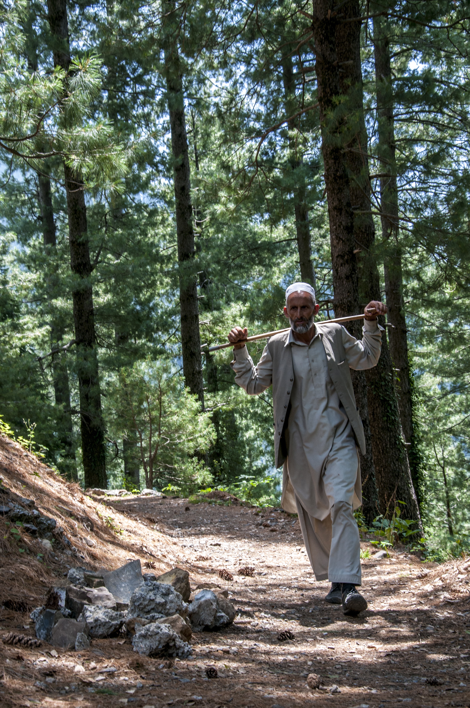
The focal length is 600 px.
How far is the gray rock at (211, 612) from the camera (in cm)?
323.6
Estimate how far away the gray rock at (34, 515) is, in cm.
419.9
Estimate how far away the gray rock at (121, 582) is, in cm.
345.9
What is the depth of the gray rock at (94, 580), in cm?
339.1
